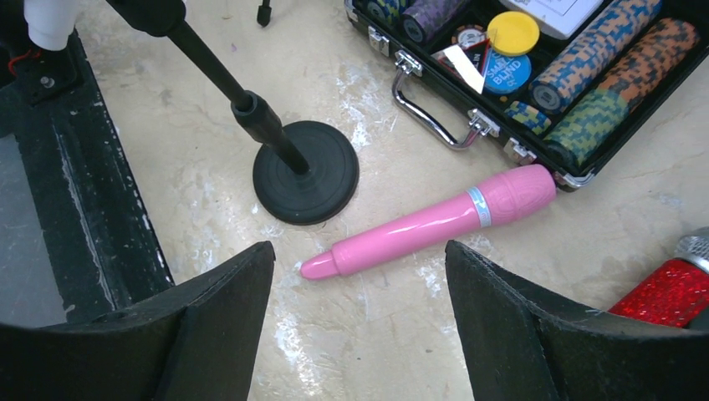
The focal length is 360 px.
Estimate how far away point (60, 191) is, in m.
0.402
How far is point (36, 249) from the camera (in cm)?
38.8
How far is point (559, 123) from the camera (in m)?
0.320
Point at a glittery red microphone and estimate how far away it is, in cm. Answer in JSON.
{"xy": [669, 288], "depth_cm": 27.8}
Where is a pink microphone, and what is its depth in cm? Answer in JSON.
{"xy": [435, 221], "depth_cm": 31.6}
